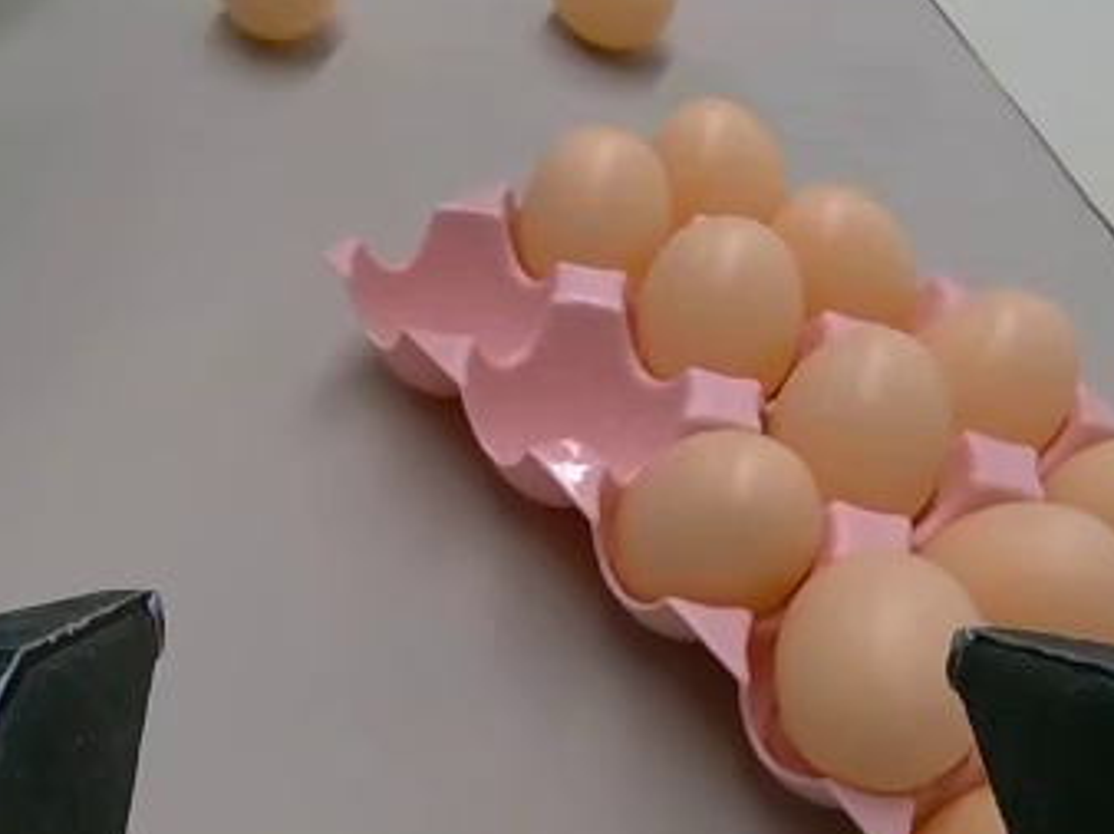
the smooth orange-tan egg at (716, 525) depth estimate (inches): 10
